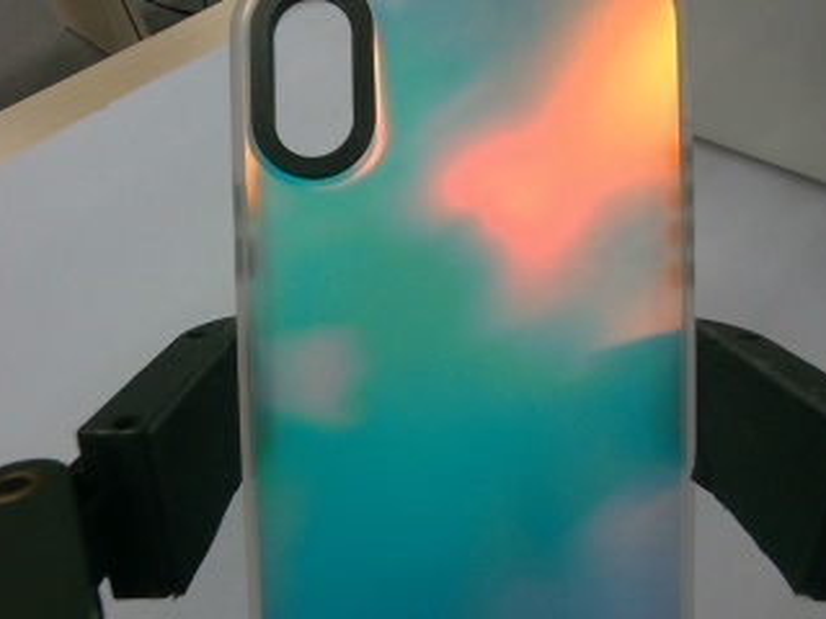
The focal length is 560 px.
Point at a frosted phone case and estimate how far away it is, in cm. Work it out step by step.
Location: (460, 251)
Edges: (241, 309), (682, 309)
Apparent size = 682 - 241 = 441 px
Physical size ~ 6.0 cm
Distance = focal length * physical size / apparent size = 560 * 6.0 / 441 = 7.6 cm
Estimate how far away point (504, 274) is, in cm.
7.5
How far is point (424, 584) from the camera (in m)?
0.077
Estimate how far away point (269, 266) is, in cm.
7.4
